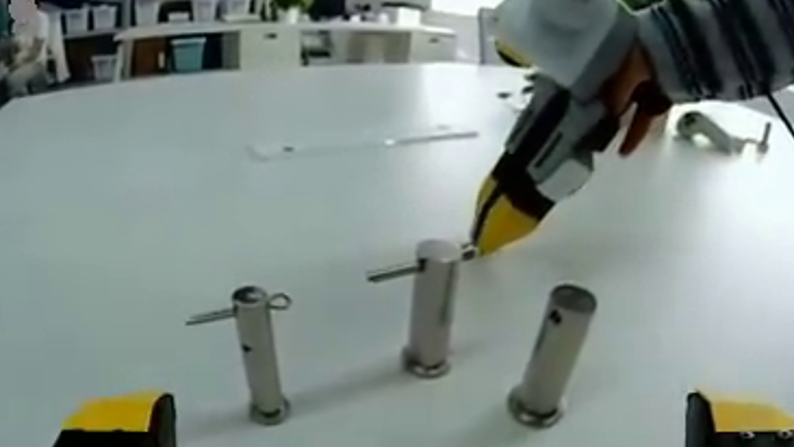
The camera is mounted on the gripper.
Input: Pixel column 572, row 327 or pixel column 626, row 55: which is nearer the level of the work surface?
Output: It's pixel column 572, row 327.
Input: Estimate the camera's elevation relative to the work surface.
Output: The camera is at 161 mm.
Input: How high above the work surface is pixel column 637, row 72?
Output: Its height is 144 mm.
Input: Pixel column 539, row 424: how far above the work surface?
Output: Its height is 0 mm.
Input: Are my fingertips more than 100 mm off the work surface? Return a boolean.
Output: false
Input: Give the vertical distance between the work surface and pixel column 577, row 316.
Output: Its height is 62 mm.
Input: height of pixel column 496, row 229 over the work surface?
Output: It's 23 mm up.
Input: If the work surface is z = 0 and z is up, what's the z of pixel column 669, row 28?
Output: It's 175 mm up.
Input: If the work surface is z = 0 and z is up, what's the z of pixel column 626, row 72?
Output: It's 142 mm up.
